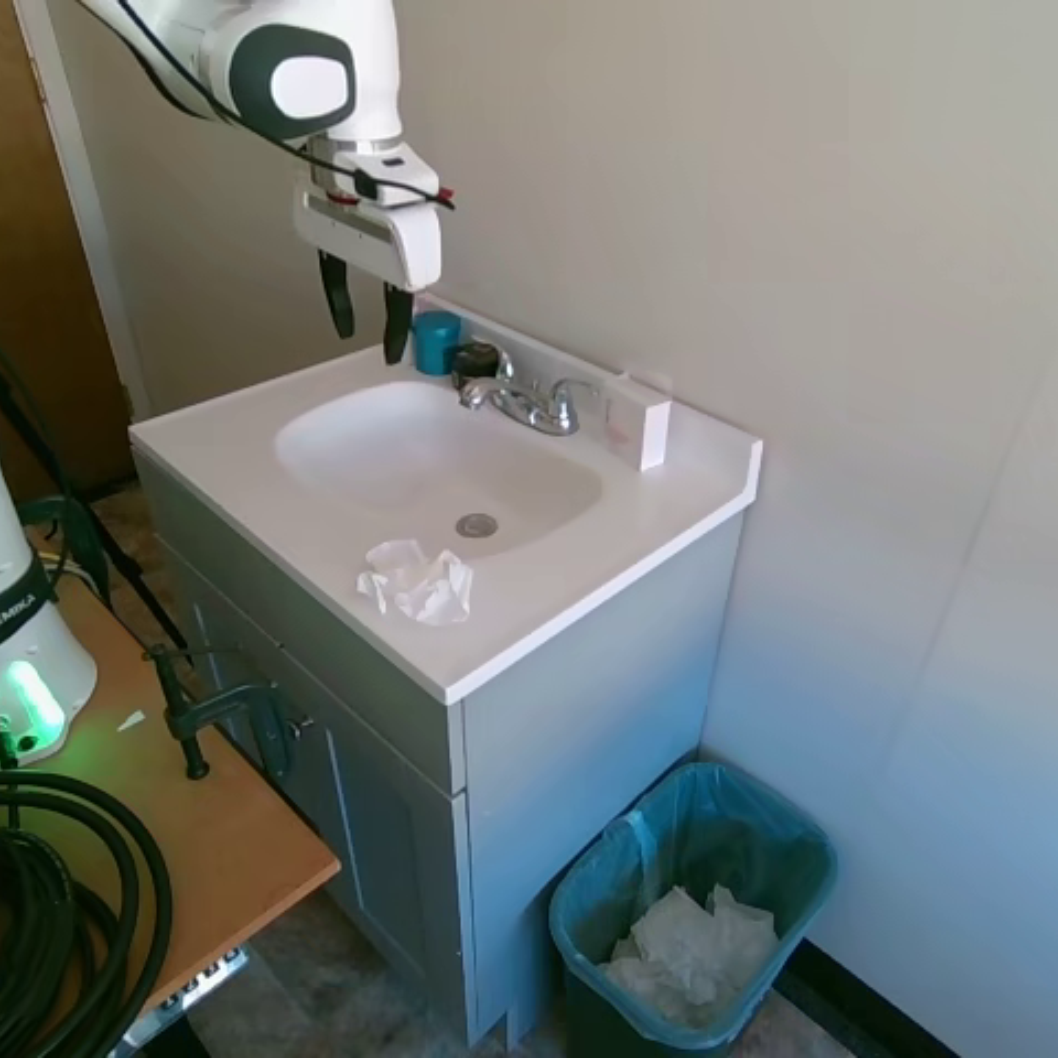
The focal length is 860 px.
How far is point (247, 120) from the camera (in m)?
0.693
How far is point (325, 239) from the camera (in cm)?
87.4
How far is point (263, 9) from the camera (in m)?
0.673
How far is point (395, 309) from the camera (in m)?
0.858
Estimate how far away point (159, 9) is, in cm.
70.3
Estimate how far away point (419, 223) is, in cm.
78.8
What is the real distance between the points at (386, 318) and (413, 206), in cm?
12.4
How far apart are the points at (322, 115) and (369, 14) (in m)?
0.097
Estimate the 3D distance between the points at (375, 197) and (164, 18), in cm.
21.1
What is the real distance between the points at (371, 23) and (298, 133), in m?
0.113
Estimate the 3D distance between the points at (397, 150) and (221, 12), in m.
0.174
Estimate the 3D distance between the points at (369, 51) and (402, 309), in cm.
22.8
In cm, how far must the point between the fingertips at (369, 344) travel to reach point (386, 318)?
6.9
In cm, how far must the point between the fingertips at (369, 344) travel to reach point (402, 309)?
8.2
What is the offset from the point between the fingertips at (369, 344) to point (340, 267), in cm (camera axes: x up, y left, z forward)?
7.6, 2.5, -2.3
